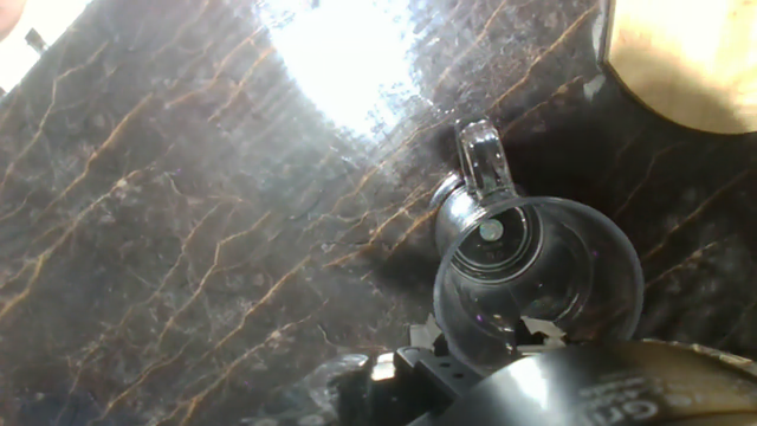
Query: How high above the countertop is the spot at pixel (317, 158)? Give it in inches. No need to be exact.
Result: 0
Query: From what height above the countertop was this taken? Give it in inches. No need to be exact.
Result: 14
